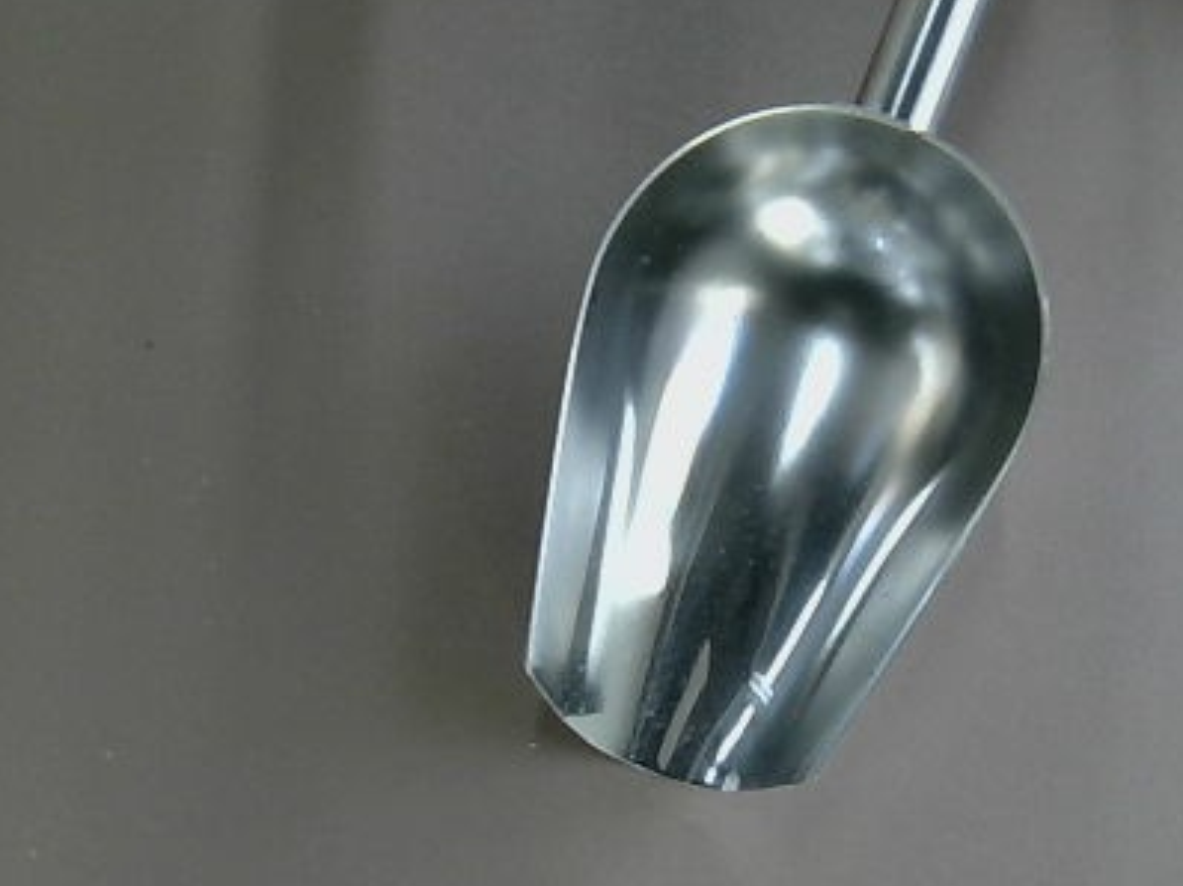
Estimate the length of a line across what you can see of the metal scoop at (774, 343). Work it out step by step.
True size ~ 9.9 cm
Endpoints: (580, 302), (1034, 399)
Apparent size = sqrt((1034 - 580)**2 + (399 - 302)**2) = 464 px
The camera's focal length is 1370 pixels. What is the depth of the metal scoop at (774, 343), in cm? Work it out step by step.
Depth = focal length * true size / apparent size = 1370 * 9.9 / 464 = 29.2 cm
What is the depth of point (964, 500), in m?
0.299
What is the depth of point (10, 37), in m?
0.335
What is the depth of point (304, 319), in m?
0.331
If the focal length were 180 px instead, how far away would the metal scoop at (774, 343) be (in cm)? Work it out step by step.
Depth = focal length * true size / apparent size = 180 * 9.9 / 464 = 3.8 cm
